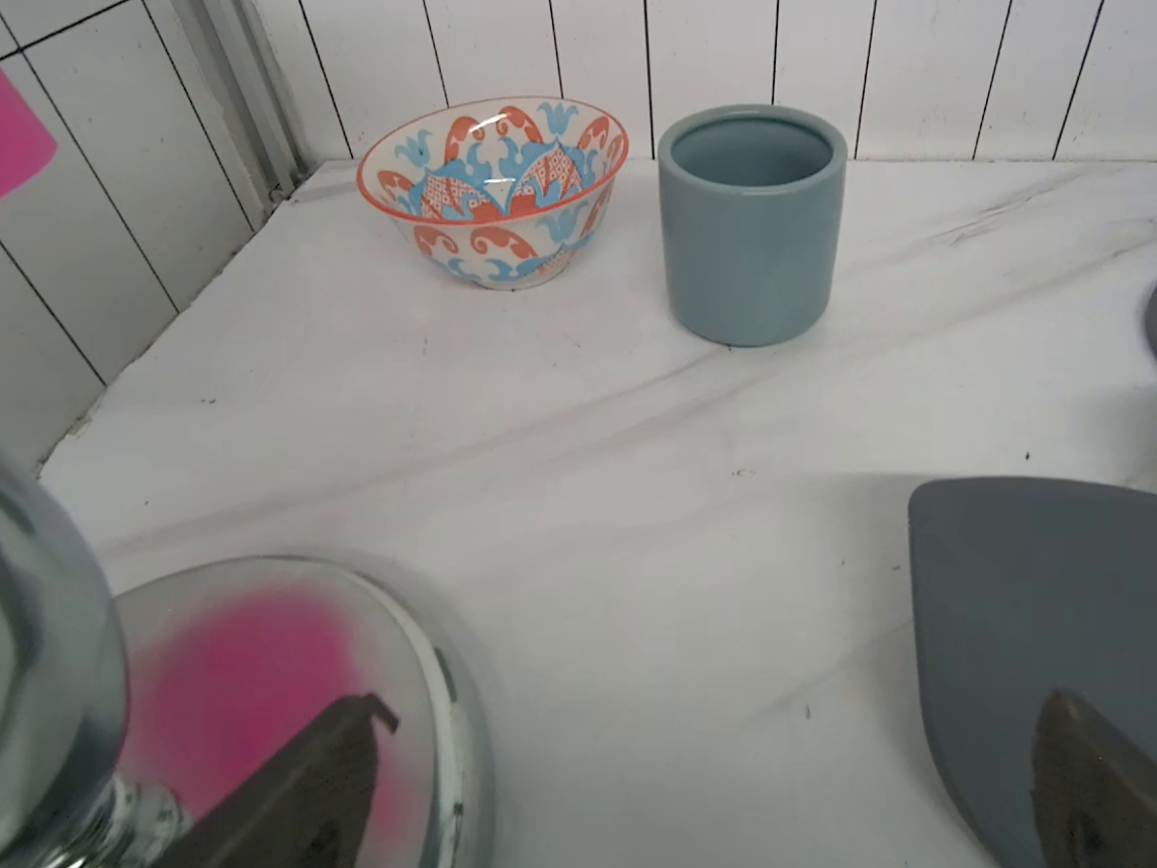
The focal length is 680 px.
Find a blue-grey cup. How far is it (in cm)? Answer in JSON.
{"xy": [747, 161], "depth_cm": 29.1}
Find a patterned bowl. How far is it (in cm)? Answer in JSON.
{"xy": [492, 177], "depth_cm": 34.8}
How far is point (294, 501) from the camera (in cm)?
23.2
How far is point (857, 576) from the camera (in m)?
0.21
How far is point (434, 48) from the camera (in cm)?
41.7
